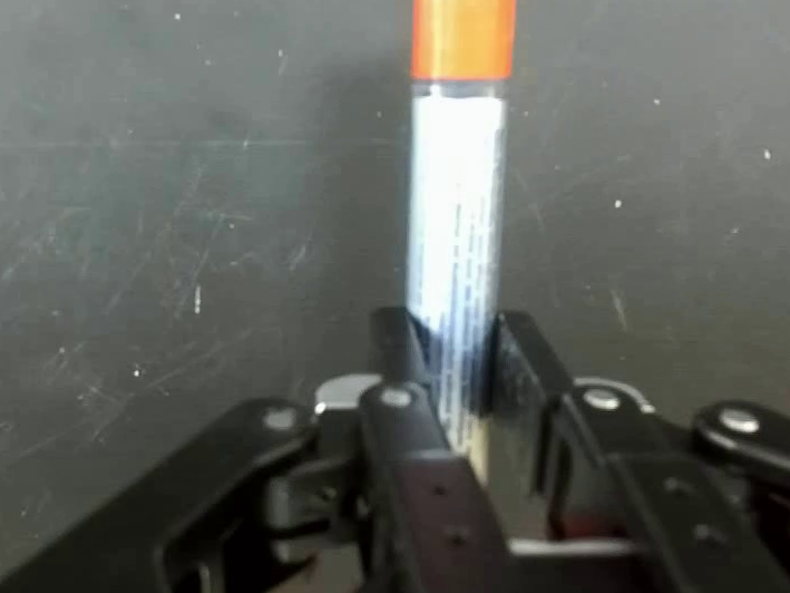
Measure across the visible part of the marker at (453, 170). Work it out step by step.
Physical size ≈ 1.7 cm
Opposite edges: (411, 169), (501, 173)
Size in the image = √((501 - 411)² + (173 - 169)²) = 90 px
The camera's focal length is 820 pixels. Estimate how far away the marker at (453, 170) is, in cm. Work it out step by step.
Distance = focal length · physical size / size in the image = 820 · 1.7 / 90 = 15.5 cm
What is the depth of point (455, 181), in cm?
15.6
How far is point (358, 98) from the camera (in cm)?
22.8
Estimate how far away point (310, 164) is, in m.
0.233
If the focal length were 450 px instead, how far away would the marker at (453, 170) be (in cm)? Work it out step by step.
Distance = focal length · physical size / size in the image = 450 · 1.7 / 90 = 8.5 cm
